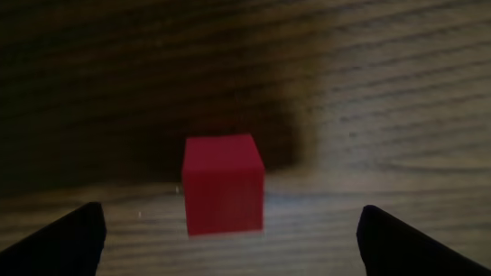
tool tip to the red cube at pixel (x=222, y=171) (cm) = 1.8
